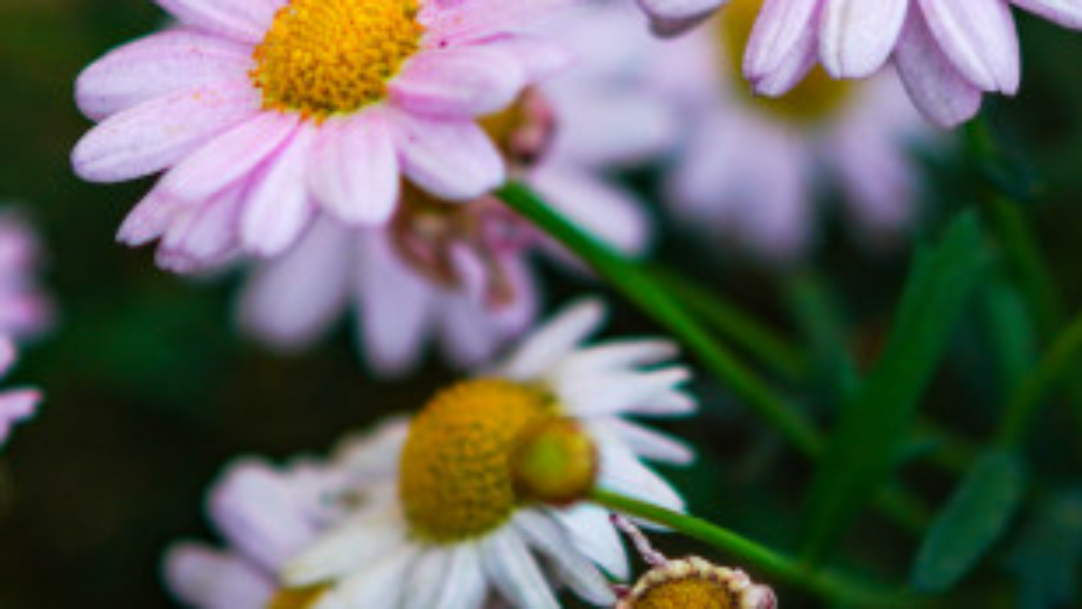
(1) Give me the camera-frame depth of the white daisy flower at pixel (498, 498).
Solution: 18.0 centimeters.
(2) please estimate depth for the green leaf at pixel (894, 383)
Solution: 19.2 centimeters.
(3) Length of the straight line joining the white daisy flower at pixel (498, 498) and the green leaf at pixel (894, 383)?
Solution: 2.9 centimeters.
